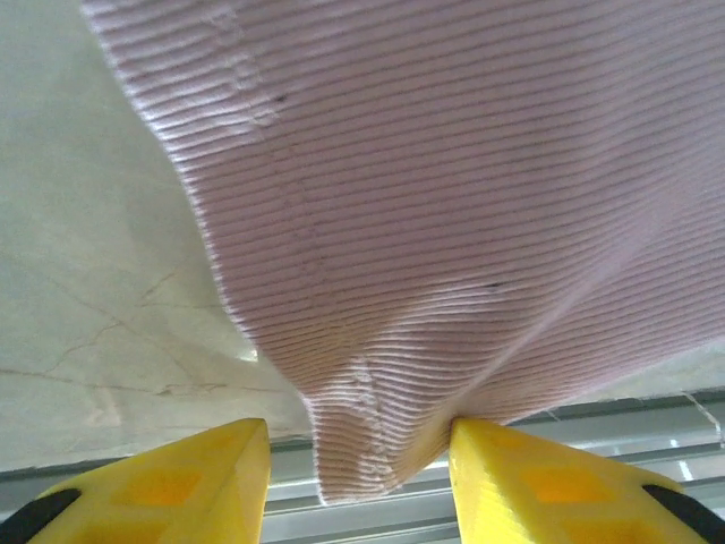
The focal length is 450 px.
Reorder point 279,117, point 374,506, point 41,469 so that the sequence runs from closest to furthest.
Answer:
point 279,117
point 41,469
point 374,506

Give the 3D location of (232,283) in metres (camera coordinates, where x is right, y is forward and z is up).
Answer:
(-0.020, 0.073, -0.002)

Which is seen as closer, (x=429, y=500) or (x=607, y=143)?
(x=607, y=143)

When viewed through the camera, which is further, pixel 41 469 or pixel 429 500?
pixel 429 500

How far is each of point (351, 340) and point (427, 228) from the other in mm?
26

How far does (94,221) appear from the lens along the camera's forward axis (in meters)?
0.069

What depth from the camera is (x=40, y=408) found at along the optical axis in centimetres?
9.3

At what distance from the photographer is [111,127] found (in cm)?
6.1

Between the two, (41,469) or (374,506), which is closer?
(41,469)

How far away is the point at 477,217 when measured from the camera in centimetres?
6.9

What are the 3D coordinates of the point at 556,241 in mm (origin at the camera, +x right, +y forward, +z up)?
(33, 72, 5)

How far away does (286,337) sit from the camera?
0.262 feet

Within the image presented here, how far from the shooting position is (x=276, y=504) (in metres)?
0.136

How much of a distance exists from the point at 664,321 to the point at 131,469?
10.3cm

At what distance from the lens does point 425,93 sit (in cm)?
6.0

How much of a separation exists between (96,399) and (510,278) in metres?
0.088

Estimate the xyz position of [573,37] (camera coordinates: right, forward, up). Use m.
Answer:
(0.028, 0.057, 0.030)

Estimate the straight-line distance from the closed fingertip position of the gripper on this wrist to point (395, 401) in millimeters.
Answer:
12

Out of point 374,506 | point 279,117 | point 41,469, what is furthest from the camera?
point 374,506

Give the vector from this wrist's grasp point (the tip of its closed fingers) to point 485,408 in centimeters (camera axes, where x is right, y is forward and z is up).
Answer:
(2.8, 0.5, 0.5)

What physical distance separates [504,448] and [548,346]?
0.025 metres

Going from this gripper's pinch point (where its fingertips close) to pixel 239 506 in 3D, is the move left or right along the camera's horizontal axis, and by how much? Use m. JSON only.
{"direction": "left", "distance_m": 0.020}

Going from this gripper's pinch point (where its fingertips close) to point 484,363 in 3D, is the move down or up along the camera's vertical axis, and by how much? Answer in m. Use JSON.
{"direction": "up", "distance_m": 0.018}

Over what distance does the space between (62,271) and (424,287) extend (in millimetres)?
61

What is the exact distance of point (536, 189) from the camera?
0.067 metres

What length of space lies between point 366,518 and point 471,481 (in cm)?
9.0

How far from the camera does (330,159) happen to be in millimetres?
64
